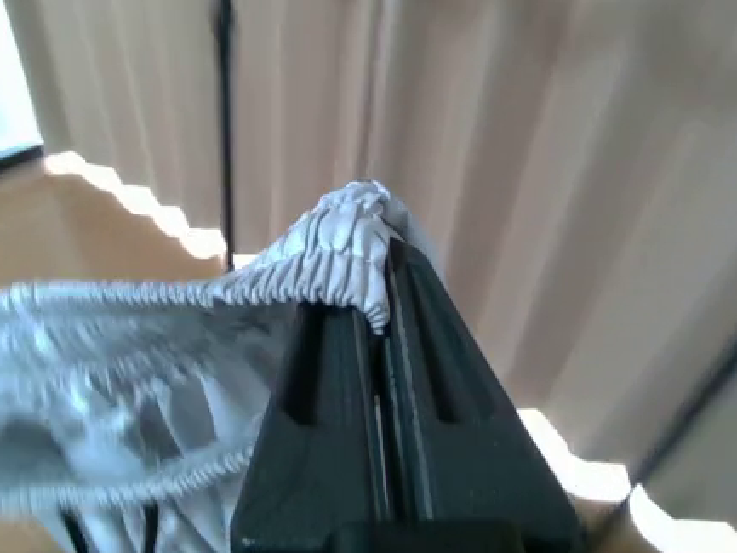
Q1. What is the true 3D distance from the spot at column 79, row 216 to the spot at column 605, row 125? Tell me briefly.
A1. Looks like 59.8 inches.

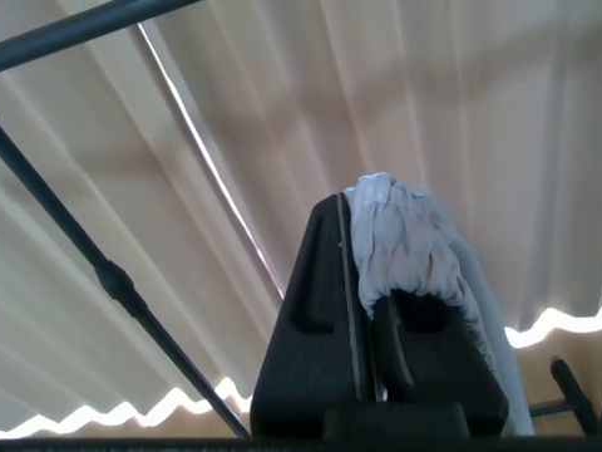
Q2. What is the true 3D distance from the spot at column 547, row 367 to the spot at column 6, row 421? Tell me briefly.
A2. Looks like 67.6 inches.

